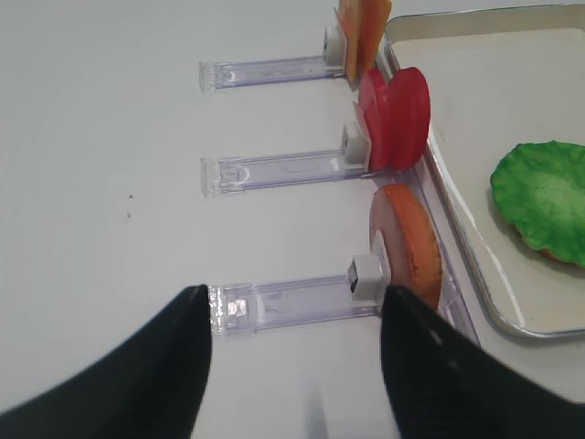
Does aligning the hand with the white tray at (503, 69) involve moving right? yes
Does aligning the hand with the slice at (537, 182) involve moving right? yes
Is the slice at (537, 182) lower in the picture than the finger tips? no
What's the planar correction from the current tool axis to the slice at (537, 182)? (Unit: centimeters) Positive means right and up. [19.9, -5.0]
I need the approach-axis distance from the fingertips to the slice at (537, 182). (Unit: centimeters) 24.2
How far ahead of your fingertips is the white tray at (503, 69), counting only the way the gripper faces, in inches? 15.1
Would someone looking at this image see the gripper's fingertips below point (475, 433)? no
